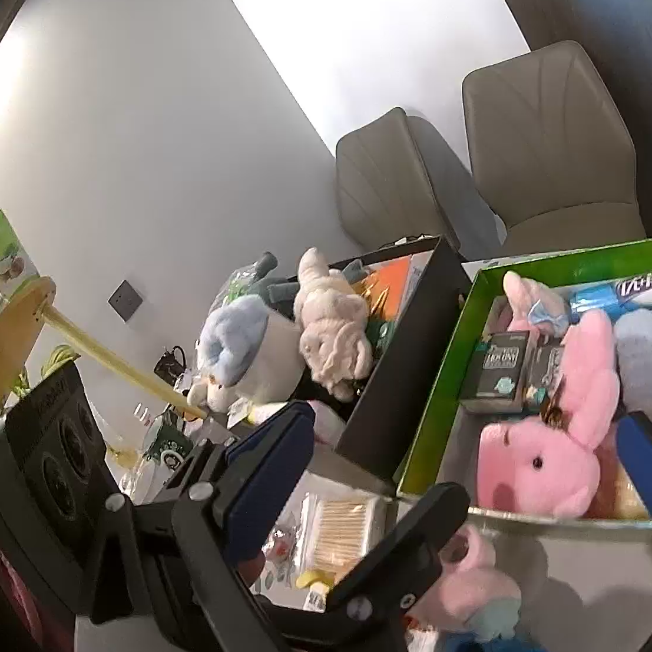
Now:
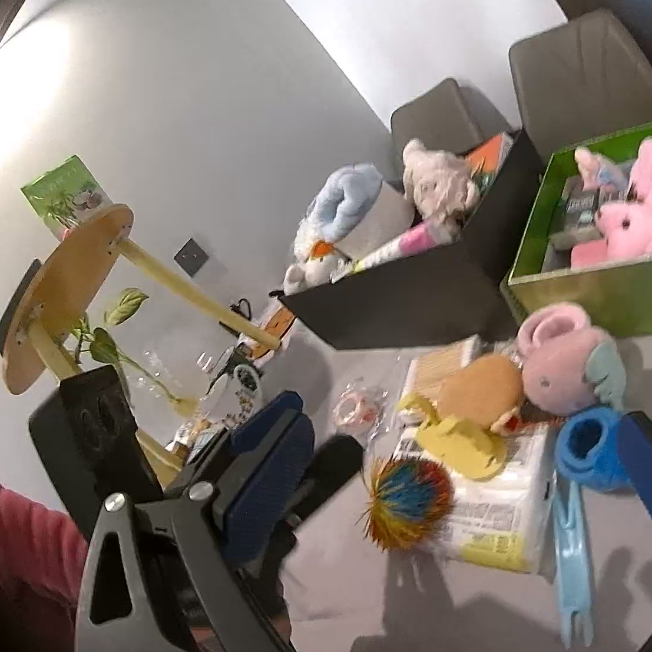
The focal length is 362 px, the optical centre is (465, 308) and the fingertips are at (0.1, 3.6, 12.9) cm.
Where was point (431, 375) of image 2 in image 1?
[335, 532]
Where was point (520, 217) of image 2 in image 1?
[430, 368]
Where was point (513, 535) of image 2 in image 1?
out of view
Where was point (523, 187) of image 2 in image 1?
[438, 320]
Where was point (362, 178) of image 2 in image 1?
[243, 321]
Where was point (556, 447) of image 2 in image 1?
out of view
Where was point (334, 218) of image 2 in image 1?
[219, 363]
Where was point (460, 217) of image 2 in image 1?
[351, 382]
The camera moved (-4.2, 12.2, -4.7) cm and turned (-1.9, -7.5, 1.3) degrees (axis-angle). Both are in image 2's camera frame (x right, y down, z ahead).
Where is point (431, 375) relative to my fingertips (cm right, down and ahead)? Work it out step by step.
Match in image 1: (335, 532)
Lens distortion: too large to triangulate
Depth by eye ≈ 31.4 cm
Right of the camera = (x − centre x) × depth / focal length = (431 − 465) × 31.4 / 362 = -2.9 cm
Down from the camera = (y − centre y) × depth / focal length = (375 − 308) × 31.4 / 362 = 5.8 cm
Offset = (right, down, depth) − fingertips = (-2.9, 5.8, 31.4) − (0.1, 3.6, 12.9) = (-3.0, 2.2, 18.5) cm
Would closing now pinch that exact spot? no
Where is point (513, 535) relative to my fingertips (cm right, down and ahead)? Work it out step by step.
Match in image 1: out of view, so can't triangulate
Depth by eye ≈ 17.4 cm
Right of the camera ≈ 2.7 cm
Down from the camera ≈ 12.8 cm
Offset = (right, down, depth) − fingertips = (2.7, 12.8, 17.4) − (0.1, 3.6, 12.9) = (2.6, 9.2, 4.5) cm
Would closing now pinch that exact spot? no
